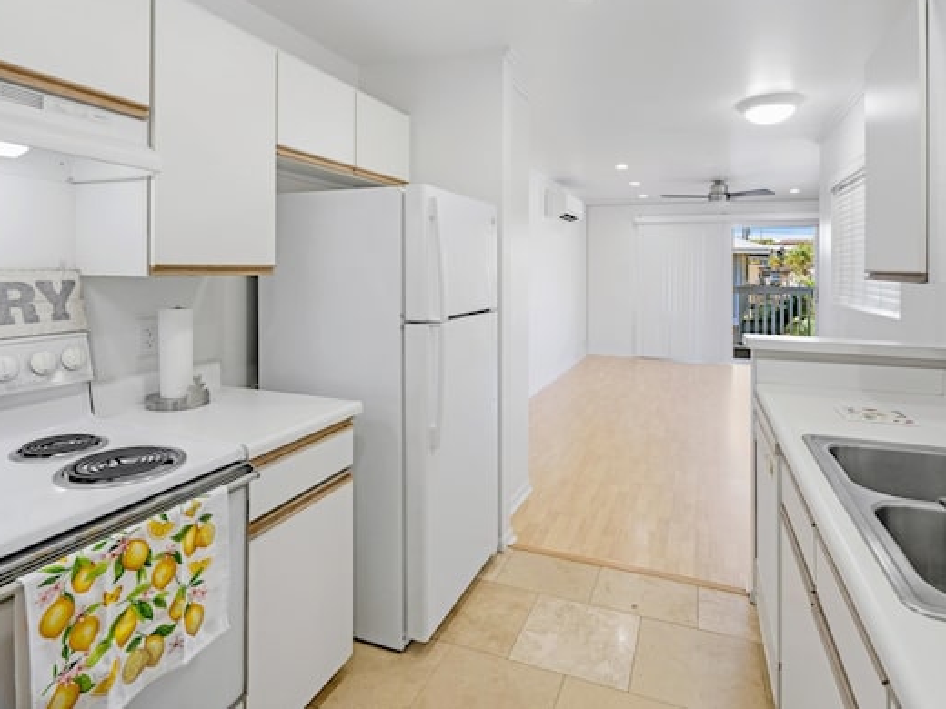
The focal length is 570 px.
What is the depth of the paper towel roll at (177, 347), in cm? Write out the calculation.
Endpoints: (175, 307), (176, 399)
Physical size ≈ 29.7 cm
Apparent size = √((176 - 175)² + (399 - 307)²) = 92 px
Distance = focal length · physical size / apparent size = 570 · 29.7 / 92 = 184.0 cm
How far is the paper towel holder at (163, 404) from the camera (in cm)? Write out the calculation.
Endpoints: (146, 410), (207, 386)
Physical size ≈ 21.5 cm
Apparent size = √((207 - 146)² + (410 - 386)²) = 66 px
Distance = focal length · physical size / apparent size = 570 · 21.5 / 66 = 185.7 cm
